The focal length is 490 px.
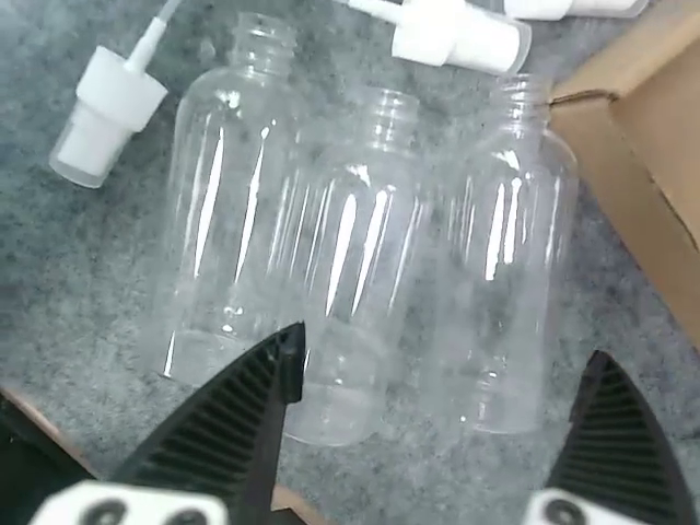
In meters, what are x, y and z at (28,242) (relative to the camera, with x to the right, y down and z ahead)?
(-0.122, -0.008, 0.183)

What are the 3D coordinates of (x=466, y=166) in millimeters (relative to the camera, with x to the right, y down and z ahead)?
(39, -36, 181)

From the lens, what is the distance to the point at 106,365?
19.3 cm

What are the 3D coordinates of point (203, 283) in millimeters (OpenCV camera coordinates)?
(-59, 8, 188)

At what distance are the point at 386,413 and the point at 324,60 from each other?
13.7cm

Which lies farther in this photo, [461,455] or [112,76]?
[461,455]

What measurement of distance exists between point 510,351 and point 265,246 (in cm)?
10.5

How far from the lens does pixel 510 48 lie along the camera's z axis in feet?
0.559

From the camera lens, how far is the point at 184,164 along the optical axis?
7.09 inches

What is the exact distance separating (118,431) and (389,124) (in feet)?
0.528

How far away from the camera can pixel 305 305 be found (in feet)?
0.624

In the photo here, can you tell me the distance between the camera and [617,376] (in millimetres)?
109

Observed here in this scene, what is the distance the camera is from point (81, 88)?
15.6 cm

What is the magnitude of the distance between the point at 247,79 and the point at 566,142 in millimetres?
116

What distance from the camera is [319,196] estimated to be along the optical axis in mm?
182

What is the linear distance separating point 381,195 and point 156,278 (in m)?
0.091

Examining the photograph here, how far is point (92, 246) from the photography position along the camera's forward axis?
0.185 metres

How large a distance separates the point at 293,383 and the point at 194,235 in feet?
0.284

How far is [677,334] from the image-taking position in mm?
196
